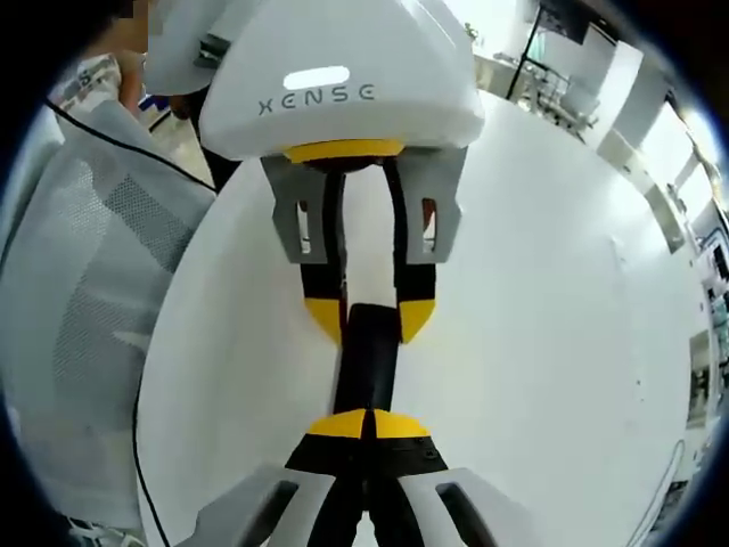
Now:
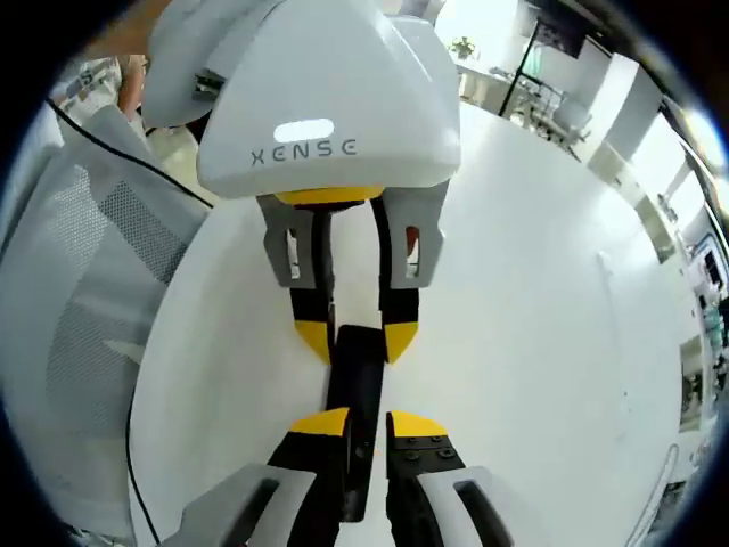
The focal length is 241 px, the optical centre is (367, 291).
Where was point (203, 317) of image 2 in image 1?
[210, 303]
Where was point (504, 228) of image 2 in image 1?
[515, 210]
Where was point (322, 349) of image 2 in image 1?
[334, 328]
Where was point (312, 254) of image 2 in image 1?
[324, 226]
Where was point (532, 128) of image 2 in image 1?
[539, 113]
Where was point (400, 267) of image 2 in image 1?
[416, 241]
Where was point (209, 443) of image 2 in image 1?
[216, 433]
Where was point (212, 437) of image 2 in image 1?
[220, 426]
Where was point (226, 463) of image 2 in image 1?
[234, 453]
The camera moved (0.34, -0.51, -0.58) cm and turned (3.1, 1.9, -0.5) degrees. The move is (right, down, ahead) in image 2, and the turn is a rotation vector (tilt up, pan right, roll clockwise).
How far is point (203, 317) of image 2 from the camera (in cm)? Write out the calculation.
In image 1: (210, 303)
Lens distortion: too large to triangulate
Depth ≈ 18.3 cm
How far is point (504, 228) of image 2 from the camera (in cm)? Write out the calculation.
In image 1: (515, 210)
Lens distortion: too large to triangulate
Depth ≈ 25.1 cm
